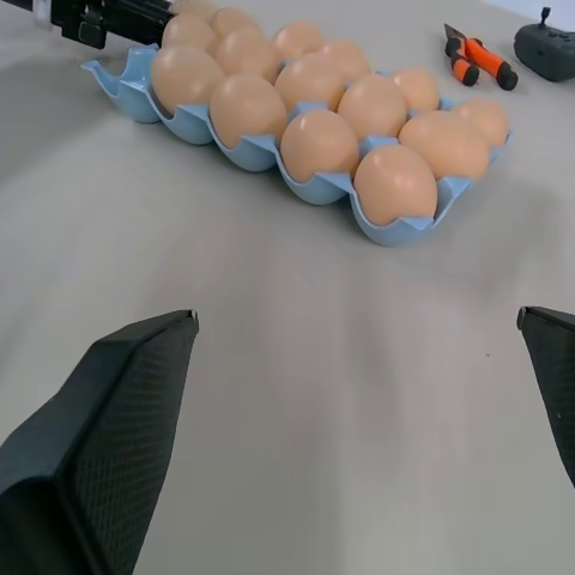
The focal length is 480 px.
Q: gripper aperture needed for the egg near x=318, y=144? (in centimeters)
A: Close to 4.0 centimeters.
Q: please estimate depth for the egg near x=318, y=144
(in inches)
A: Maybe 9.4 inches.
